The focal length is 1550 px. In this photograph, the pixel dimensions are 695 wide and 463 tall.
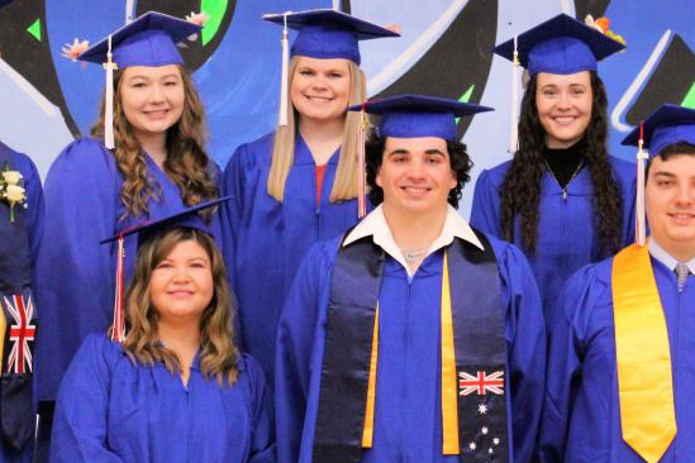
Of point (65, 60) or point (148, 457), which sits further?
point (65, 60)

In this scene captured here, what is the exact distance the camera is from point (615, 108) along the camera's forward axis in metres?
6.44

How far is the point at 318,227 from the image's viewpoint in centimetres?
443

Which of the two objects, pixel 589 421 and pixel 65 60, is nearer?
pixel 589 421

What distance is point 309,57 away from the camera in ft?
14.7

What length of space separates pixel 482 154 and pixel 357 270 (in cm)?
274

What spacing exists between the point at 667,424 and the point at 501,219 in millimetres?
879

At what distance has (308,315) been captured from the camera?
3.92 meters

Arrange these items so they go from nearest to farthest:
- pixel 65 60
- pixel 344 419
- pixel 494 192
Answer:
pixel 344 419
pixel 494 192
pixel 65 60

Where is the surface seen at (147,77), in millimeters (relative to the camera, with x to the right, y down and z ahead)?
(-560, -431, 4336)

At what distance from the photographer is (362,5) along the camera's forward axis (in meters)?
6.45

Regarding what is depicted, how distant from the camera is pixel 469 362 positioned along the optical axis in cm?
378

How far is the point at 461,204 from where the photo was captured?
6603 millimetres

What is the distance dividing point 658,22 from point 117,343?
3.26 m

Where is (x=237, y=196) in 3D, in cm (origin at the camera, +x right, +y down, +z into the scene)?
(-32, -10, 454)

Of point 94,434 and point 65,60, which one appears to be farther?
point 65,60

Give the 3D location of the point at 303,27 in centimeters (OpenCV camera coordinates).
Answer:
(-13, -60, 452)

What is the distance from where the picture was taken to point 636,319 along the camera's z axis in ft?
12.5

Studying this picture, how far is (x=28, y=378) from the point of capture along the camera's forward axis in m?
4.03

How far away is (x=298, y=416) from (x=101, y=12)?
3.06 m

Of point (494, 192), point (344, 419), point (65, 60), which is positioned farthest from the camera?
point (65, 60)

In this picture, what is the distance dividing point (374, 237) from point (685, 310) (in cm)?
79

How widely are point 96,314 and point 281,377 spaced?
2.06ft
